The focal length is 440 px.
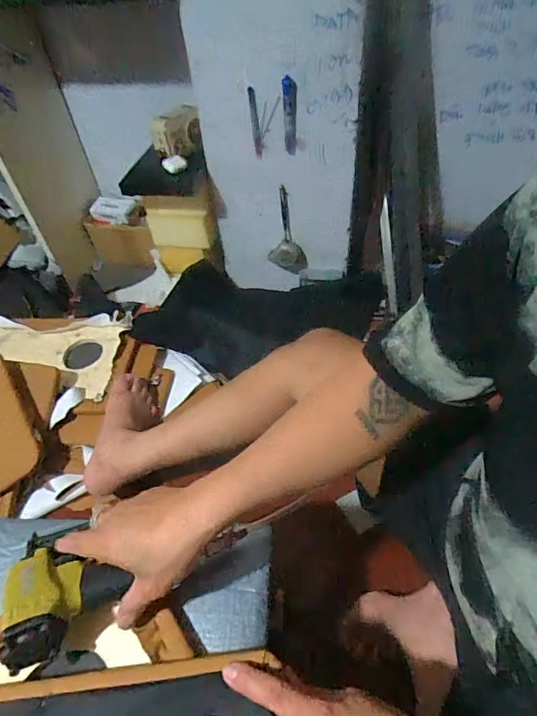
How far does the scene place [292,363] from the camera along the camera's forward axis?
657 millimetres

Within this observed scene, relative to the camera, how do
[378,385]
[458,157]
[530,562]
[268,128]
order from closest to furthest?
[530,562], [378,385], [268,128], [458,157]

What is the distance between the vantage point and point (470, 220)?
120.7cm

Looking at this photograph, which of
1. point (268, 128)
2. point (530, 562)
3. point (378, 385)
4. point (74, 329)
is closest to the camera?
point (530, 562)

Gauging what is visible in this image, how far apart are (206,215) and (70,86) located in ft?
1.71

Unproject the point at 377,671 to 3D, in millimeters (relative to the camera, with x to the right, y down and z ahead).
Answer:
(164, 473, 662)

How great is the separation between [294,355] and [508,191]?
91.1cm

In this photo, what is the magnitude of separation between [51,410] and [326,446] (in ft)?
2.14

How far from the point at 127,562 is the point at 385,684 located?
0.51 meters

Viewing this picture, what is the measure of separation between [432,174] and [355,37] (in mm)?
404

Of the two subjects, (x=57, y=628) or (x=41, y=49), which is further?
(x=41, y=49)

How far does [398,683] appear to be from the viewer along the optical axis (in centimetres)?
65.1

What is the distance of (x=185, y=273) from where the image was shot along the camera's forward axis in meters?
1.07

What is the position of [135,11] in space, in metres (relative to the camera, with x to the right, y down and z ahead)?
(-0.259, -0.673, 0.852)

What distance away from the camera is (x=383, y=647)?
1.965 ft

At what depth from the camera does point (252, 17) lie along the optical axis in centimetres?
67.9

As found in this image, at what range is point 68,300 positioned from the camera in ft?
3.87

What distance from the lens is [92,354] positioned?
36.96 inches

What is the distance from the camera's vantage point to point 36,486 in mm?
803

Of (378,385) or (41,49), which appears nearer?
(378,385)

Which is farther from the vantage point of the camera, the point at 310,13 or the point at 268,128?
the point at 268,128

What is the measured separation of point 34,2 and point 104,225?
1.571ft

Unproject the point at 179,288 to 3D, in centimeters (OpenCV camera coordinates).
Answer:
(-22.2, -17.5, 109.9)
